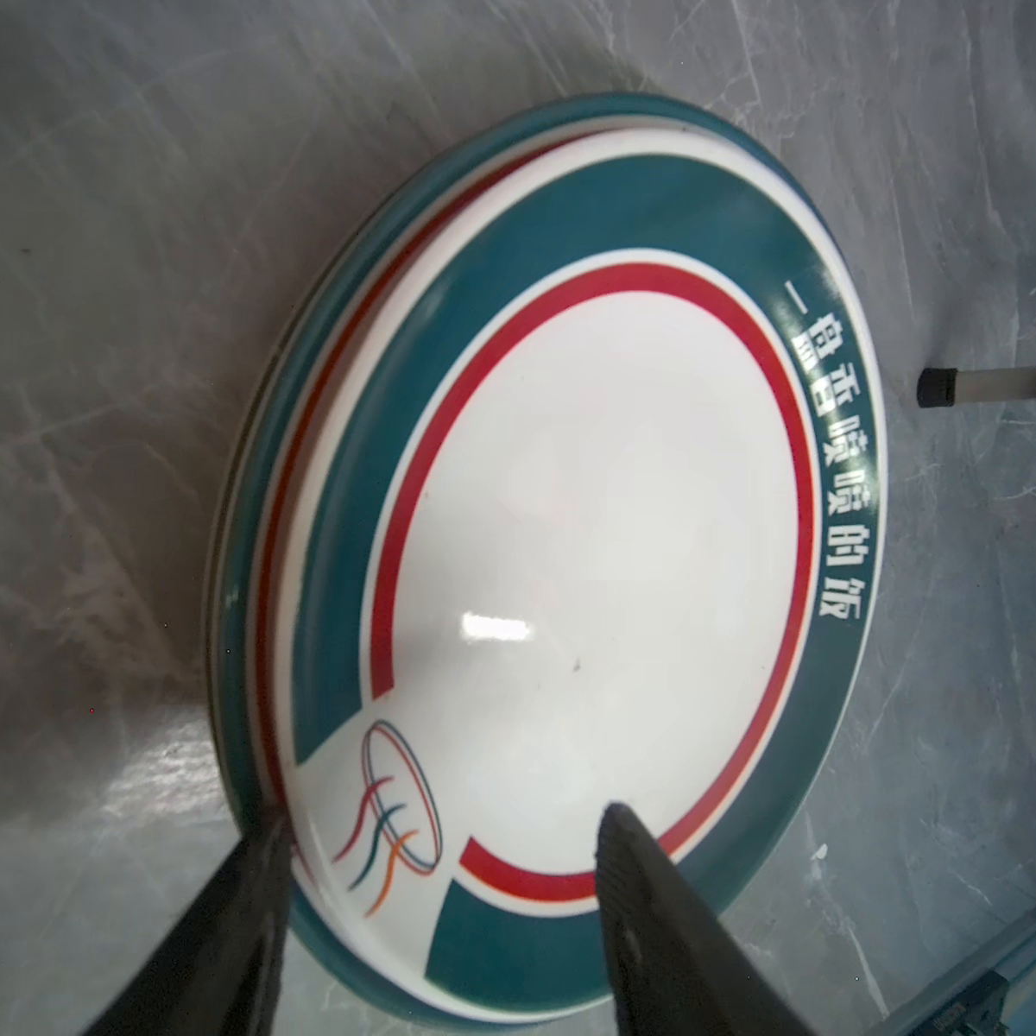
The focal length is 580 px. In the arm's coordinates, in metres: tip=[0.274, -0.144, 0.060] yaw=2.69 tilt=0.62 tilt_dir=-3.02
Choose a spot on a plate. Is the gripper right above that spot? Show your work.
Plate: at (546, 580)
Where the gripper would land: (403, 779)
Gap right in the image ~ 0.038 m
Gap up in the image ~ 0.030 m
Image right, in the arm's axes = (cos(yaw), sin(yaw)) = (cos(2.69), sin(2.69)) = (-0.900, 0.436)
Image up, in the arm's axes = (-sin(yaw), cos(yaw)) = (-0.436, -0.900)
Move = gap right * image right + gap up * image up = 0.038 * (-0.900, 0.436) + 0.030 * (-0.436, -0.900) = (-0.047, -0.010) m
New position = tip + move = (0.274, -0.144) + (-0.047, -0.010) = (0.227, -0.154) m
Distance to move = sqrt((-0.047)**2 + (-0.010)**2) = 0.048 m
Lined up (within 0.02 m)? 0.048 >= 0.02, so no
